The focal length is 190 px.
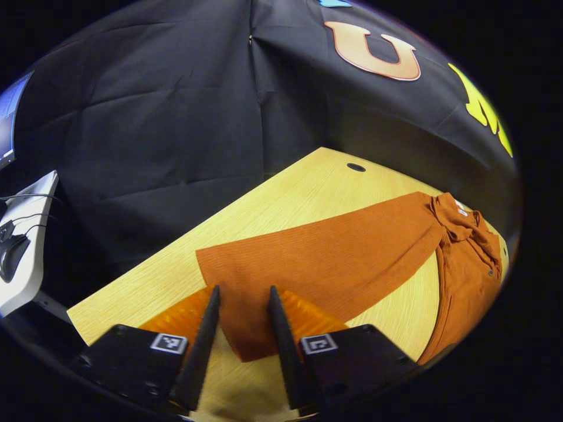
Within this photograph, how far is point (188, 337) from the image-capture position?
0.062m

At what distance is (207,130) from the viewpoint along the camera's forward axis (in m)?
0.500

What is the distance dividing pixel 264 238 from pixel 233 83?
1.883 ft

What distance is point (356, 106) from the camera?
1.582 ft

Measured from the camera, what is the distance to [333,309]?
14.1 centimetres

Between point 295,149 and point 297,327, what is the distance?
69.4 cm

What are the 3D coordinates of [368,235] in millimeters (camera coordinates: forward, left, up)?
(237, -121, -37)

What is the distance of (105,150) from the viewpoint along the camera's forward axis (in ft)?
1.086

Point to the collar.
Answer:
(455, 220)

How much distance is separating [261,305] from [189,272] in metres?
0.078

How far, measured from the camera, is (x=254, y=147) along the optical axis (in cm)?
62.2

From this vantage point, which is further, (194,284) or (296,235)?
(296,235)

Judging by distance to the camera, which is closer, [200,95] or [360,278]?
[360,278]

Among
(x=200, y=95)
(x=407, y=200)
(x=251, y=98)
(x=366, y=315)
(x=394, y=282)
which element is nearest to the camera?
(x=366, y=315)

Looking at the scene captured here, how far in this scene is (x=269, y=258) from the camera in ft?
0.597

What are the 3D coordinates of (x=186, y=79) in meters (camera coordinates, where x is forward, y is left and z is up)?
(0.366, 0.251, 0.448)

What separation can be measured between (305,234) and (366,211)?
13.3cm

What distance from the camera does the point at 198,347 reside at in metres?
0.057
